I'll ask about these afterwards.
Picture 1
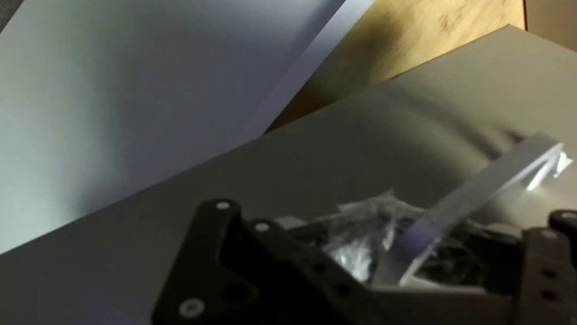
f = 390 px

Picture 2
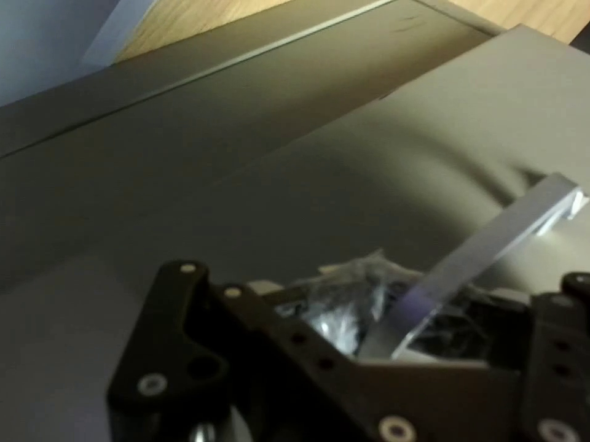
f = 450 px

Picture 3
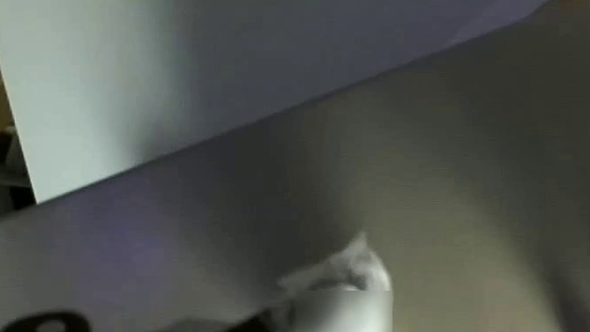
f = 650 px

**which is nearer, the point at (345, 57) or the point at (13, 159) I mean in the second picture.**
point at (13, 159)

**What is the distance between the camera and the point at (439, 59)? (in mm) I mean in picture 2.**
307

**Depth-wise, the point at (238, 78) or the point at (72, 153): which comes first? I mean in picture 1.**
point at (238, 78)

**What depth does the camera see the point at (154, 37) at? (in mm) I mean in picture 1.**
485

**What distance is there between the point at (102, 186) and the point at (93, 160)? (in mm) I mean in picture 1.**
40

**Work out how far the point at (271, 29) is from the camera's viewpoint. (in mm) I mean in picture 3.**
527

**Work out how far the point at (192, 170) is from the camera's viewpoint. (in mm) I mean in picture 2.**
231

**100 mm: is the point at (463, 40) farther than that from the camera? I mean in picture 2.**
Yes

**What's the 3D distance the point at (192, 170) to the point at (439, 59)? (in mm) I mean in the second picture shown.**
186

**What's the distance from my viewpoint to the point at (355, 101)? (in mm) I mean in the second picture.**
275

